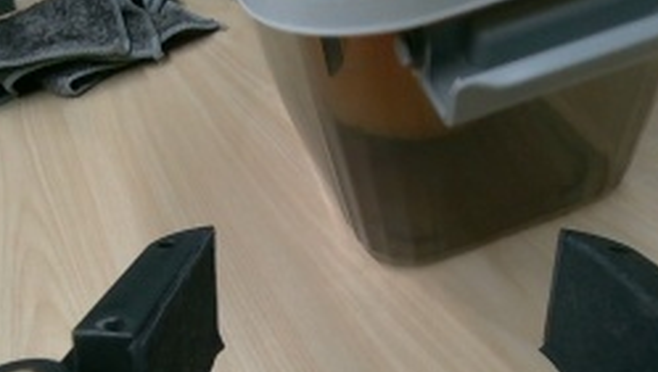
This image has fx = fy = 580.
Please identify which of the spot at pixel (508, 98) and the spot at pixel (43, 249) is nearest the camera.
the spot at pixel (508, 98)

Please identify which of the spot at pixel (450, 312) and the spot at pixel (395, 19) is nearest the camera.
the spot at pixel (395, 19)

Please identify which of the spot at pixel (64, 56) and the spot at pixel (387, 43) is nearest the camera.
the spot at pixel (387, 43)

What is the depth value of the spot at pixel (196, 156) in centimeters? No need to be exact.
33 centimetres

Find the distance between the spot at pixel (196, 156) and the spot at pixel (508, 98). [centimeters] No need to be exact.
22 centimetres

